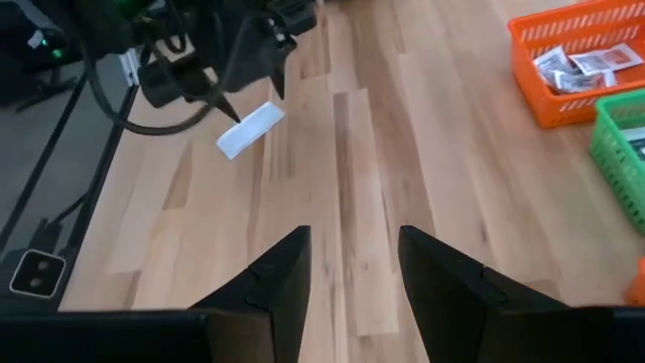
If the orange basket @ 586,26 were knocked straight sideways toward the closer of the photo's left and right edges, which edge would it head for, left or right? Right.
For someone standing in front of the camera and facing it, is the green basket @ 621,107 to their left or right? Left.
